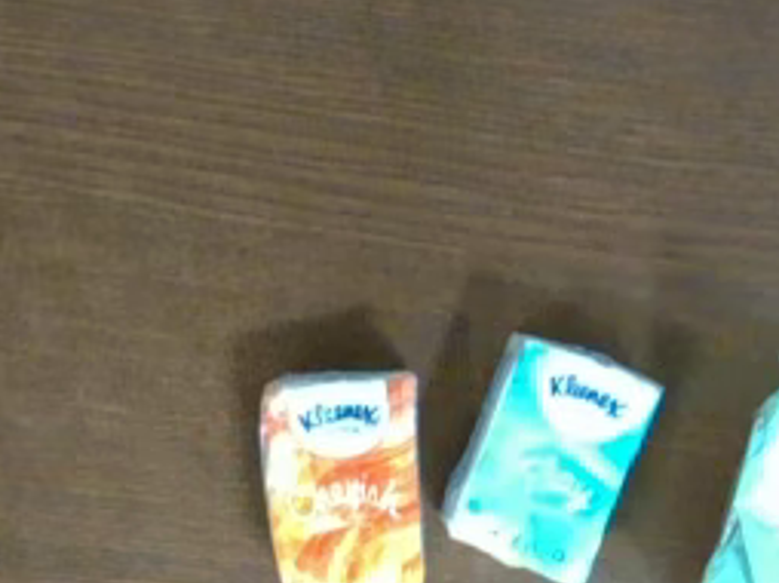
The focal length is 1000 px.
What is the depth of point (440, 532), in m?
0.372
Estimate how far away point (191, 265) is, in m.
0.371
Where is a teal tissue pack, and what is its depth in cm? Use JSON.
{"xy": [568, 406], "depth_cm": 33.8}
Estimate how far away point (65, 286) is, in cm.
37.4
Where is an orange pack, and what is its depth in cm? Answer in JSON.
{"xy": [338, 418], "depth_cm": 34.5}
